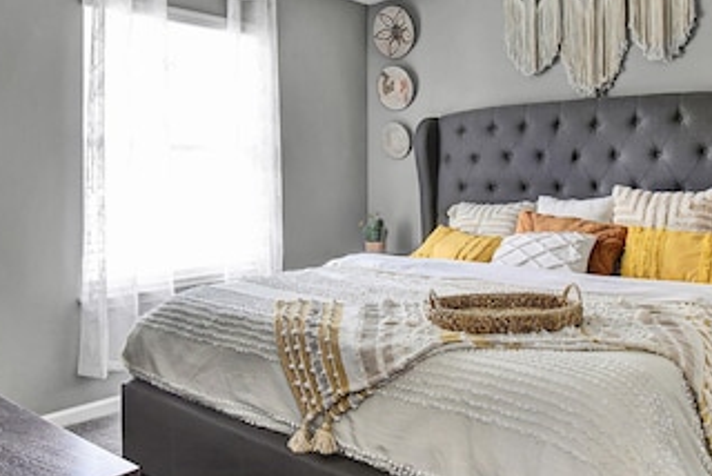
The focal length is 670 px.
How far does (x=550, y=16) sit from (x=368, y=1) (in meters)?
1.45

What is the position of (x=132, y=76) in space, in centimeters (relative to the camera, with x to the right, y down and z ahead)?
(-118, -85, 348)

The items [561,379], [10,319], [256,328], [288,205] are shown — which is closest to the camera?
[561,379]

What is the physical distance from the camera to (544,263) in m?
3.18

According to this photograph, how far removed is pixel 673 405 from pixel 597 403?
293 millimetres

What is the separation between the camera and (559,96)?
4.06m

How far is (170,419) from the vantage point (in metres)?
2.53

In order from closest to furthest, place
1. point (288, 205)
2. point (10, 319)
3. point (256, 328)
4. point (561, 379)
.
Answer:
point (561, 379) → point (256, 328) → point (10, 319) → point (288, 205)

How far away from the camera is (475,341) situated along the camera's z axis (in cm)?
194

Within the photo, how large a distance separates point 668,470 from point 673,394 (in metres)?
0.24

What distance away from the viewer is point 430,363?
187 centimetres

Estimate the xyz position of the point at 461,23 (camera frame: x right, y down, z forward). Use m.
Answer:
(0.72, -1.46, 4.45)

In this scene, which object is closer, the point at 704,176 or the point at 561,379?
the point at 561,379

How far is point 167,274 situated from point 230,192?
0.65 meters

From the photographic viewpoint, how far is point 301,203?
15.1ft

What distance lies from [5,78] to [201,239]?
4.40 ft

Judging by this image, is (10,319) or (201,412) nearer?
(201,412)

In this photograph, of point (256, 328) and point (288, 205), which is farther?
point (288, 205)

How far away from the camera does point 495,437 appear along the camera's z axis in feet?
5.44

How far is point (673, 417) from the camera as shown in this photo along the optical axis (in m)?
1.70

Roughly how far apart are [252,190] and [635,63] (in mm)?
2378

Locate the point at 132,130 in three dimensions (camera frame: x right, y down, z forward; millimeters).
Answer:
(-1180, -575, 3508)

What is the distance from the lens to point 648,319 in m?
2.17
